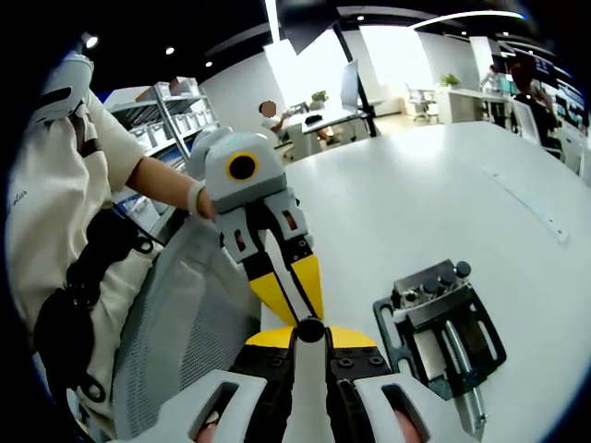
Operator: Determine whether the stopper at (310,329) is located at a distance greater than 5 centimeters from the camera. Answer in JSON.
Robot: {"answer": true}
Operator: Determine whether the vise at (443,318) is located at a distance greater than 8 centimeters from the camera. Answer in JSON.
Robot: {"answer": true}
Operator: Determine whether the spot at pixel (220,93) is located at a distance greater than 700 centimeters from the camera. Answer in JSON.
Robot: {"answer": false}
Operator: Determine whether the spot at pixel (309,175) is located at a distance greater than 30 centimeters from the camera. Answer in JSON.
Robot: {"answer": true}
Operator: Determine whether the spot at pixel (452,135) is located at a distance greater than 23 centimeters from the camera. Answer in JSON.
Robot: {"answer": true}
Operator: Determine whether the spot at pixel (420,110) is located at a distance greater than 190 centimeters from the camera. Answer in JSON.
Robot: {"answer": true}
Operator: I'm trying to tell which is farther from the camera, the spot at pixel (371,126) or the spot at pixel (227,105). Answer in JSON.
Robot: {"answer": "spot at pixel (227,105)"}
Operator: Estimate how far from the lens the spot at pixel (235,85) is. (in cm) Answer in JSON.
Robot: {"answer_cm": 300.5}
